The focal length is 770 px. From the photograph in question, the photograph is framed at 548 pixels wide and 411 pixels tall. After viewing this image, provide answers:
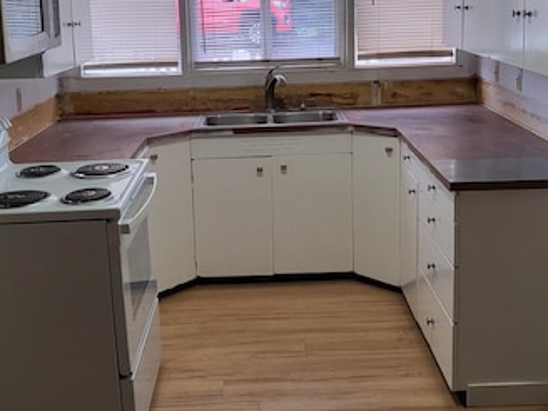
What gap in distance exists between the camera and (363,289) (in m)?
4.13

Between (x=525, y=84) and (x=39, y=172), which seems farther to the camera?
(x=525, y=84)

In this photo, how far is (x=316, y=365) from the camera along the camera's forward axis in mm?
3347

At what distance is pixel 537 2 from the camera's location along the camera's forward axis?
2.77 metres

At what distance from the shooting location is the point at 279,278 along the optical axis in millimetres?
4273

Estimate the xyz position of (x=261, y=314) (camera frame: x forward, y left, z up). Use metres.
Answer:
(3.87, 0.06, -0.54)

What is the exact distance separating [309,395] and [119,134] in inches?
66.8

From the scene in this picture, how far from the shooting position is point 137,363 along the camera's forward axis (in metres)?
2.76

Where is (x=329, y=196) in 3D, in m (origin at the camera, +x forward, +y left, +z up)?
(4.10, -0.30, 0.05)

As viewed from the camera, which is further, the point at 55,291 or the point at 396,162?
the point at 396,162

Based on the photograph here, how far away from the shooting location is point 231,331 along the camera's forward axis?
3.70 meters

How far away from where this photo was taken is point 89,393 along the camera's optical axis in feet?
8.71

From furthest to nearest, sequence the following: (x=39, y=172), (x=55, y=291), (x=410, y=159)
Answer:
(x=410, y=159), (x=39, y=172), (x=55, y=291)

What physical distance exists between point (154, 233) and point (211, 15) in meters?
1.41

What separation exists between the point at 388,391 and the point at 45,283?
1412 millimetres

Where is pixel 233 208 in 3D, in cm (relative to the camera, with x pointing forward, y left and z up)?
(410, 22, -1)

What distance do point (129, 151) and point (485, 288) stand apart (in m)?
1.69

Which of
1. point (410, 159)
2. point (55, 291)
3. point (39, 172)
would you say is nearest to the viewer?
point (55, 291)

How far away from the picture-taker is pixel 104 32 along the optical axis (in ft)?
14.9

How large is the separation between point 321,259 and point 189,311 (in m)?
0.78

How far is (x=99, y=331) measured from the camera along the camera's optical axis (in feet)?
8.54

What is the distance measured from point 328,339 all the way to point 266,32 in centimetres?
195

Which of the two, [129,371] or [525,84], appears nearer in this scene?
[129,371]
